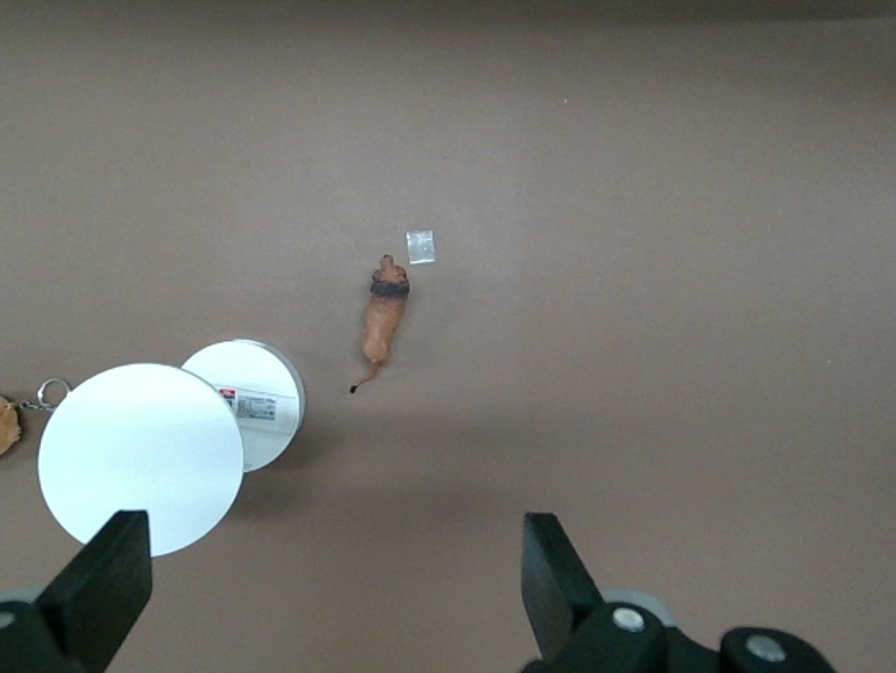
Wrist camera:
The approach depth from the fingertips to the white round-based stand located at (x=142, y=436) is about 0.207 meters.
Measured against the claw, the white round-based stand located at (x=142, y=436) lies left.
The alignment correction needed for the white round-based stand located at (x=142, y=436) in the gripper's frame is 0.130 meters to the left and 0.044 meters down.
